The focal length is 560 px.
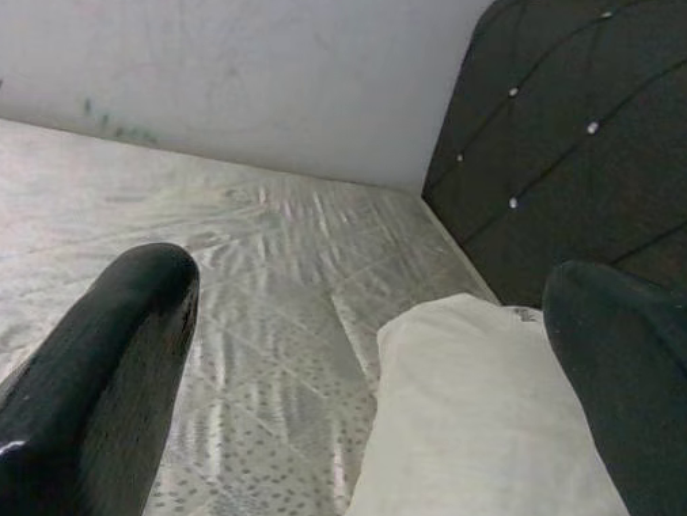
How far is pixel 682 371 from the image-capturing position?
6.7 cm

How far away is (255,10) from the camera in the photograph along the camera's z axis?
114.2 cm

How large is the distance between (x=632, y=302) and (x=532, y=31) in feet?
3.421

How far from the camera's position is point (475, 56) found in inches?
46.31

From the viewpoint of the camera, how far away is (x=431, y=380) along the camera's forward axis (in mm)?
554

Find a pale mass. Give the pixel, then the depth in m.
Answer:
(482, 450), 0.445 m

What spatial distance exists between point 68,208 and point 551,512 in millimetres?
820

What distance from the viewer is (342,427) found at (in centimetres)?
63.0

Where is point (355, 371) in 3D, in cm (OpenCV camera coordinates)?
(1.6, 14.7, 72.3)

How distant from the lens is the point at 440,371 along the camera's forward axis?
0.576 meters

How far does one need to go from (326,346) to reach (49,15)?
0.902 metres

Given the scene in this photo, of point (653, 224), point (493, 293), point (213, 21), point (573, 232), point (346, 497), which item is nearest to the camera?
point (346, 497)

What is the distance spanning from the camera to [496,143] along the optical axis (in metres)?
1.052

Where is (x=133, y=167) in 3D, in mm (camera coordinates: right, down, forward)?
(-419, -181, 1094)

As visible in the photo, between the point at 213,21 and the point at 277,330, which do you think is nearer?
the point at 277,330

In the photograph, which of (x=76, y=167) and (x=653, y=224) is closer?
(x=653, y=224)

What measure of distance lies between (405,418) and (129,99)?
3.242ft

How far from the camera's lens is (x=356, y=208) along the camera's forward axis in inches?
46.91
